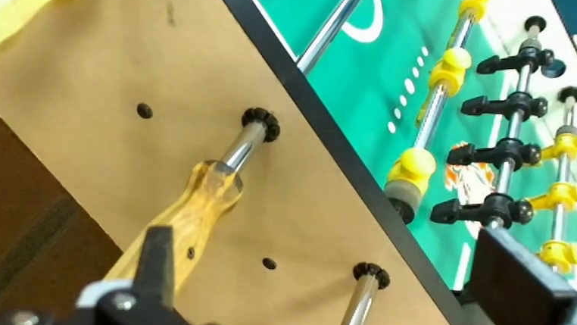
Q: How far does the camera sit from pixel (42, 242)? Give it in cm. A rough figure will do.
A: roughly 111 cm
Q: 63 cm: is pixel (264, 57) farther than that from the camera?
A: no
Q: I need the actual distance from pixel (549, 226) to pixel (85, 82), not the on-screen one. Give it in cm. A rough figure will do.
A: roughly 83 cm
Q: Can you estimate how far pixel (264, 57) is from pixel (386, 263)? Give it in cm. A rough figure will do.
A: roughly 18 cm
